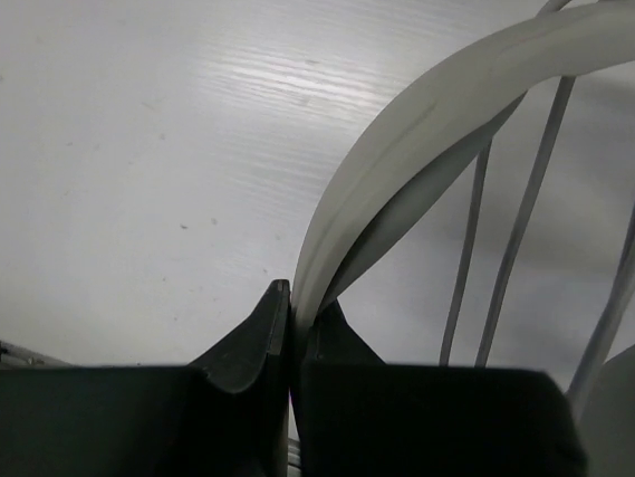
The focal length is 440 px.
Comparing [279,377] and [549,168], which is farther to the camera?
[549,168]

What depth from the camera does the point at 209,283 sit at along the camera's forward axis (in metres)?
0.348

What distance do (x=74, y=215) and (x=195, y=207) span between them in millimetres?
109

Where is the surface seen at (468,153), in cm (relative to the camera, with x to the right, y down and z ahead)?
(3.7, -2.1, 10.6)

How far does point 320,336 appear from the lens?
0.316 ft

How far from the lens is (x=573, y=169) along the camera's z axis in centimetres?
27.2

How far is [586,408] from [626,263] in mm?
108

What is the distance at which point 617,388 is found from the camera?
30.1cm

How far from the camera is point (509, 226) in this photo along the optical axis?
0.948 feet

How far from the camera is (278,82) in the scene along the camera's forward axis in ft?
0.969

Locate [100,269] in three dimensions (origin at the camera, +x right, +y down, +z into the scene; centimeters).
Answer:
(-18.0, 2.6, 36.5)

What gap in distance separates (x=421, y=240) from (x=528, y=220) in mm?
70

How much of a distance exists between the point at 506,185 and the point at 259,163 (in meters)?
0.168

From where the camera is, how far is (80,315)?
38.3 cm

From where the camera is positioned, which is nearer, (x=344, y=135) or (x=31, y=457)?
(x=31, y=457)

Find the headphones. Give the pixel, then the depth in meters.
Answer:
[445, 96], 0.097 meters

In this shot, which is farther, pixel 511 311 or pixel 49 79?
pixel 49 79

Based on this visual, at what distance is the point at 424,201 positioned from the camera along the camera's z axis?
114 millimetres
